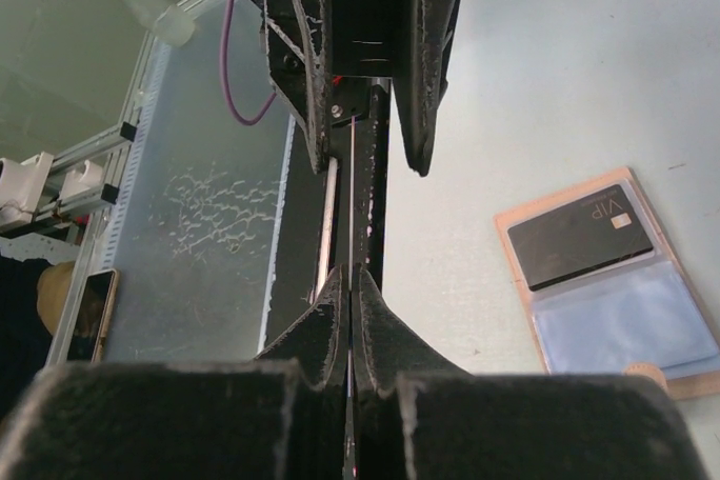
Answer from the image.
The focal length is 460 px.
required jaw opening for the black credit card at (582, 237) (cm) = 5
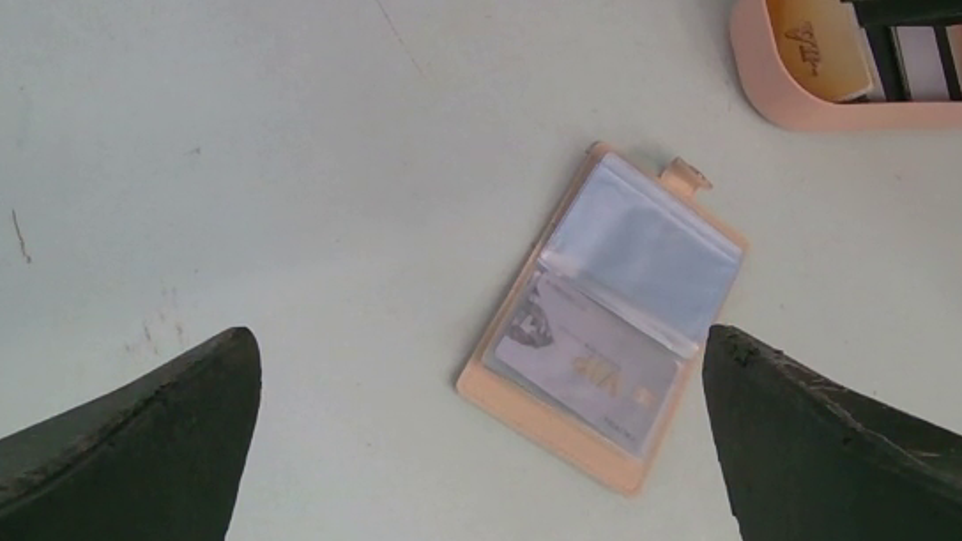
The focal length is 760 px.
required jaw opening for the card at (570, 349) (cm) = 5
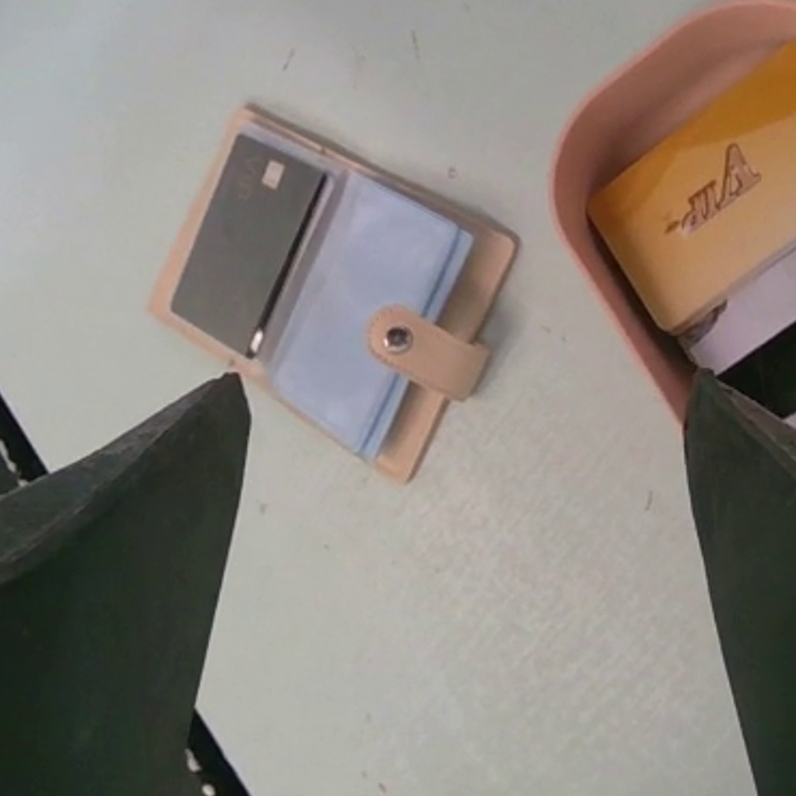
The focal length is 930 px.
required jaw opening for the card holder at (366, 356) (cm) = 10
